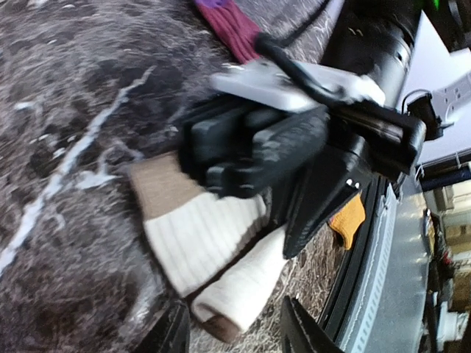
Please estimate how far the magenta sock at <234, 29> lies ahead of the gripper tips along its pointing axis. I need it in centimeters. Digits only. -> 18.0
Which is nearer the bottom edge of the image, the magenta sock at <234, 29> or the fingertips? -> the fingertips
